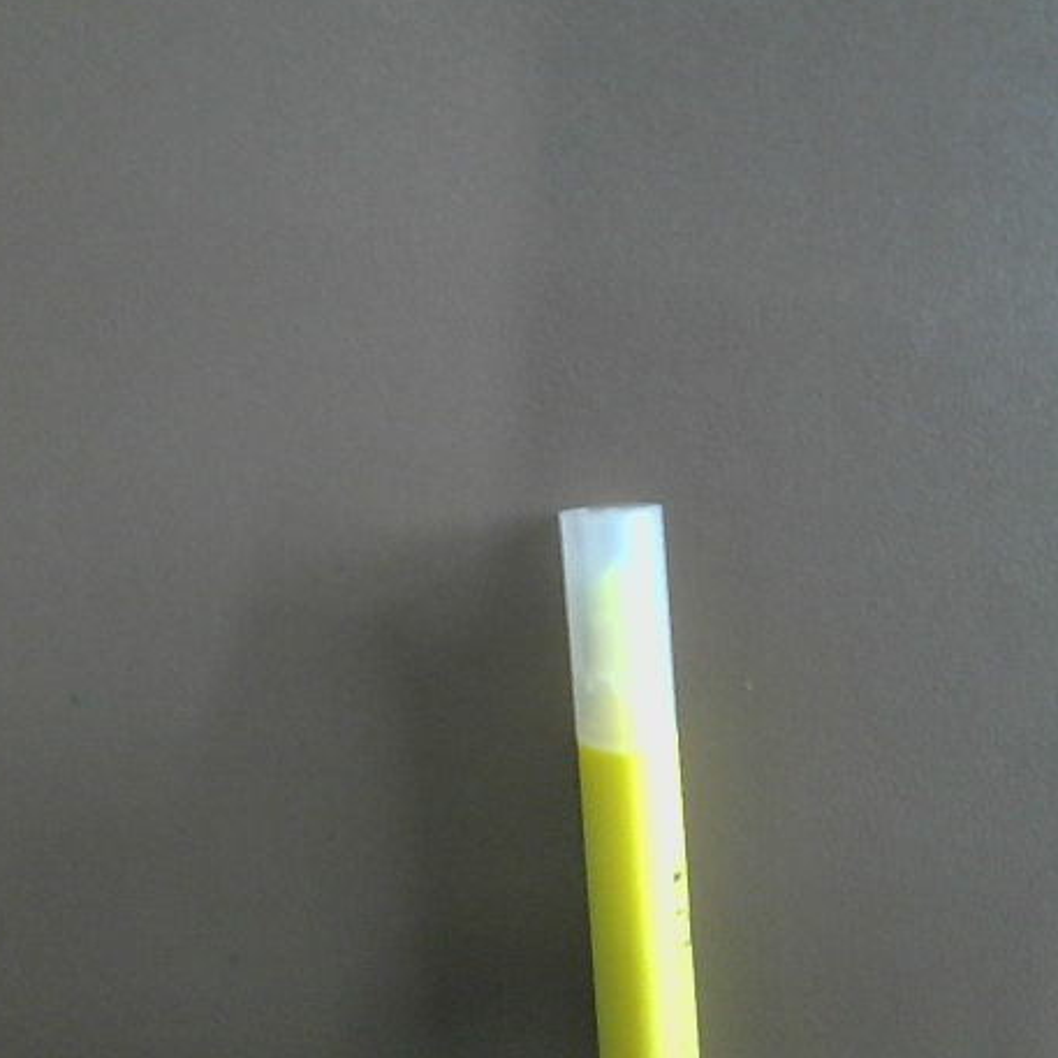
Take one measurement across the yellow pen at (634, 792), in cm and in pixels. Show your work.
Actual size ≈ 1.5 cm
Edges: (581, 796), (678, 790)
Size in pixels = √((678 − 581)² + (796 − 790)²) = 97 px
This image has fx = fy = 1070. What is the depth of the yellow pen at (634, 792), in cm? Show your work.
Distance = focal length × actual size / size in pixels = 1070 × 1.5 / 97 = 16.5 cm
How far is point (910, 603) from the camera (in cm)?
17.0
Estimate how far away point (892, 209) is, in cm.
16.7
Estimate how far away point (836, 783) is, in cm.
17.2
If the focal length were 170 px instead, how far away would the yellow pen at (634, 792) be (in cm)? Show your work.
Distance = focal length × actual size / size in pixels = 170 × 1.5 / 97 = 2.6 cm
